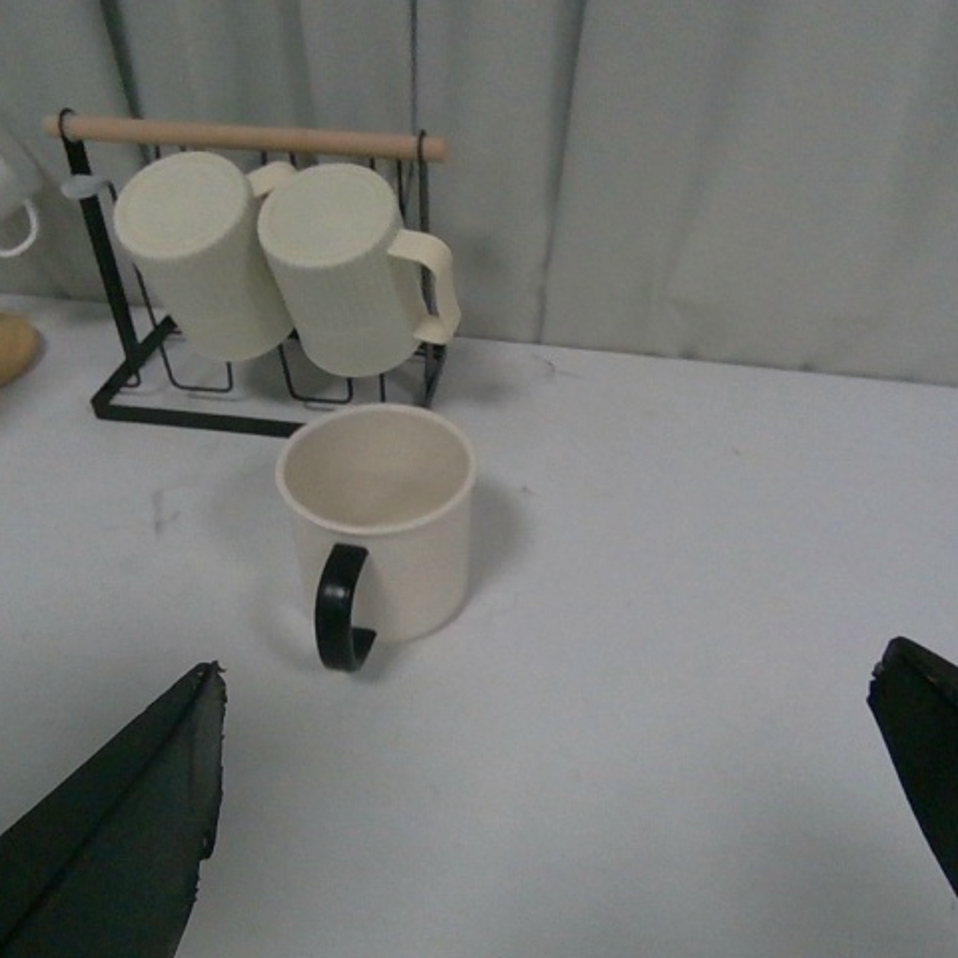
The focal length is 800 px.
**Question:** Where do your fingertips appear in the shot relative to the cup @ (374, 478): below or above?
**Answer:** below

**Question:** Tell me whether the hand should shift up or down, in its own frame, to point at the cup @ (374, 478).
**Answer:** down

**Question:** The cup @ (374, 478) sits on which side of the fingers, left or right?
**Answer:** left

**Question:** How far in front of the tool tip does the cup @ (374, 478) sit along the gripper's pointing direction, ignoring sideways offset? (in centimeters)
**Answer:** 30.2 centimetres

